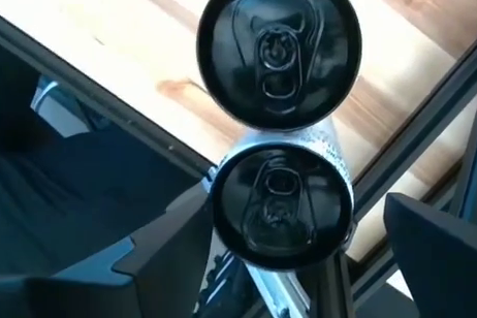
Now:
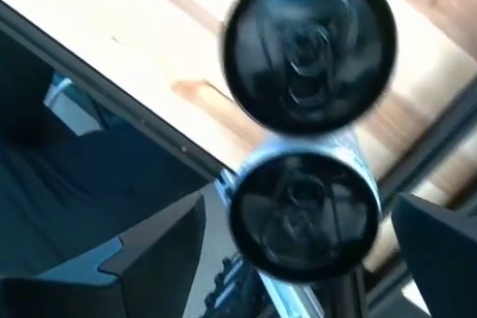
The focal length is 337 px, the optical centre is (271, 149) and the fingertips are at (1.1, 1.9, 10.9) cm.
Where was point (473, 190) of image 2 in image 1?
[447, 182]
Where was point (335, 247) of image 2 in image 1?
[311, 234]
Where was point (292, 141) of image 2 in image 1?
[268, 135]
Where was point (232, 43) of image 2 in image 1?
[209, 43]
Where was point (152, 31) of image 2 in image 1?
[135, 32]
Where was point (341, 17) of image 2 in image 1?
[308, 17]
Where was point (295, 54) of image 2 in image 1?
[268, 52]
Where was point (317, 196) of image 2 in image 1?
[293, 187]
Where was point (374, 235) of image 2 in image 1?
[348, 222]
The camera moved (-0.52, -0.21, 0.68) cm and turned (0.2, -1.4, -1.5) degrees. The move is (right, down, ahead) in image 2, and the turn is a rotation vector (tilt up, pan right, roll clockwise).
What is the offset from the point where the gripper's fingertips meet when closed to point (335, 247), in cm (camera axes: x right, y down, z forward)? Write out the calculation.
Match in image 1: (311, 234)
Lens distortion: small
With the camera's turn undone = (311, 234) rotated by (-0.2, 1.4, 1.5) degrees = (317, 237)
Disparity in x = 317 - 335 = -18 px
Pixels from centre = 317 - 271 = 46 px
Depth = (focal length × move right - pixels from centre × move ahead) / disparity = (337 × (-0.52) - 46 × 0.68) / (-18) = (-175.24 - 31.28) / (-18) = -206.52 / (-18) = 11.5 cm
Right of the camera = (x - centre x) × depth / focal length = (335 - 271) × 11.5 / 337 = 2.2 cm
Down from the camera = (y - centre y) × depth / focal length = (247 - 149) × 11.5 / 337 = 3.3 cm
Offset = (right, down, depth) - fingertips = (2.2, 3.3, 11.5) - (1.1, 1.9, 10.9) = (1.1, 1.4, 0.6) cm
Between the fingers? maybe
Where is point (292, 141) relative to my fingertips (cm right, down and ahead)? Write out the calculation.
Match in image 1: (268, 135)
Lens distortion: small
With the camera's turn undone = (268, 135) rotated by (-0.2, 1.4, 1.5) degrees = (277, 136)
Disparity in x = 277 - 292 = -15 px
Pixels from centre = 277 - 271 = 6 px
Depth = (focal length × move right - pixels from centre × move ahead) / disparity = (337 × (-0.52) - 6 × 0.68) / (-15) = (-175.24 - 4.08) / (-15) = -179.32 / (-15) = 12.0 cm
Right of the camera = (x - centre x) × depth / focal length = (292 - 271) × 12.0 / 337 = 0.7 cm
Down from the camera = (y - centre y) × depth / focal length = (141 - 149) × 12.0 / 337 = -0.3 cm
Offset = (right, down, depth) - fingertips = (0.7, -0.3, 12.0) - (1.1, 1.9, 10.9) = (-0.4, -2.2, 1.1) cm
Between the fingers? no
